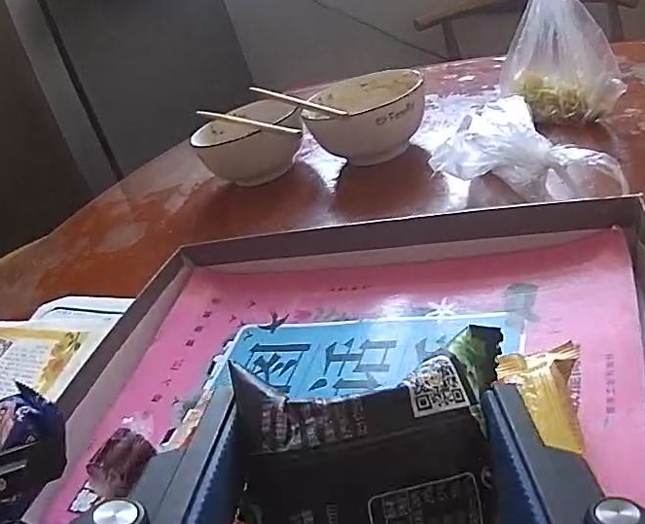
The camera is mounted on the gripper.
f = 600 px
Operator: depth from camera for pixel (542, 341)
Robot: Looks like 26.5 centimetres.
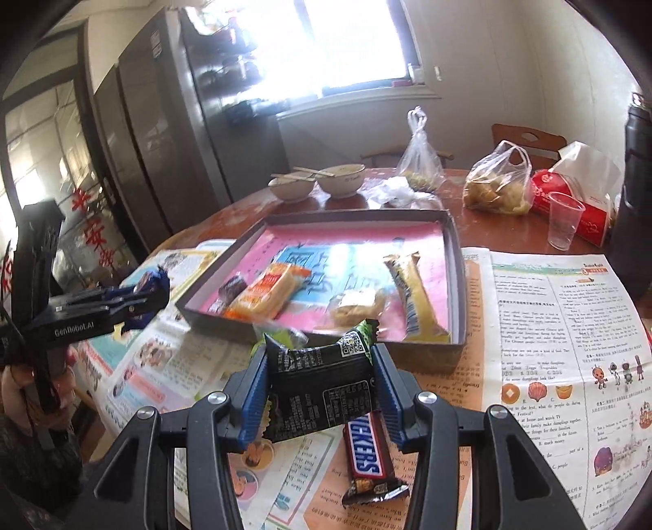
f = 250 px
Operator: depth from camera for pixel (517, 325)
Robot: Looks like 18.4 centimetres.
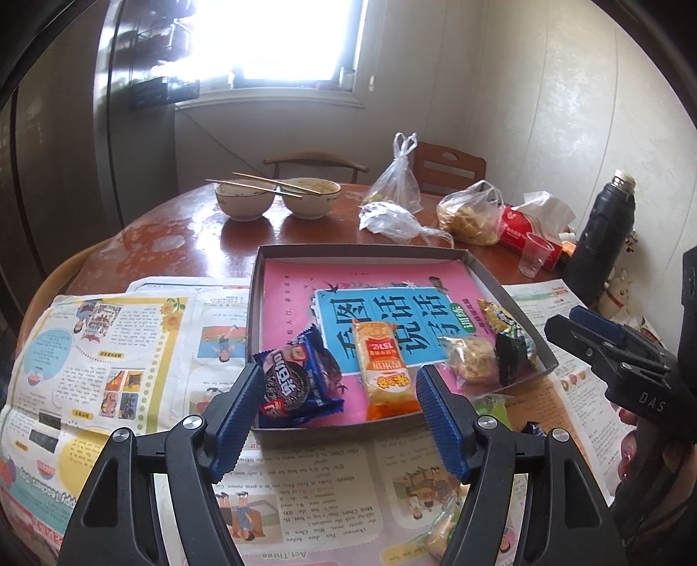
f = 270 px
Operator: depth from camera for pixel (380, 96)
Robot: Looks like 103.4 centimetres.
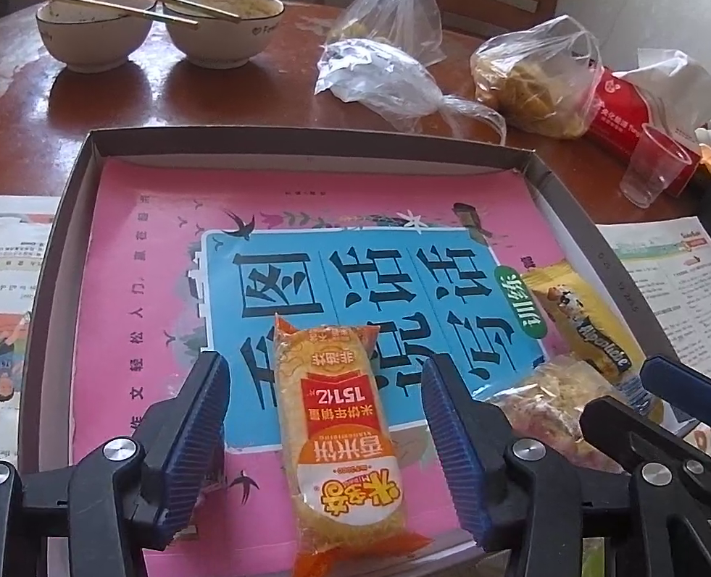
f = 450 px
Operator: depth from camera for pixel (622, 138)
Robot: Looks like 44.2 centimetres.
